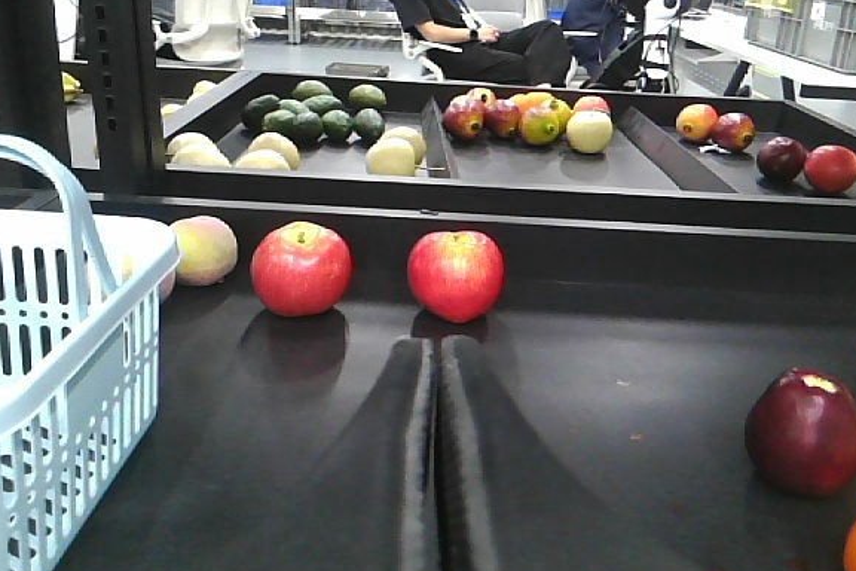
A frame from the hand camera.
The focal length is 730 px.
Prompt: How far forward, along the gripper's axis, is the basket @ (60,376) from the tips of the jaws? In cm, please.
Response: about 22.0 centimetres

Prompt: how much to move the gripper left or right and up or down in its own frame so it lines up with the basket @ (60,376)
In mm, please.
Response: 187 millimetres to the left / 143 millimetres down

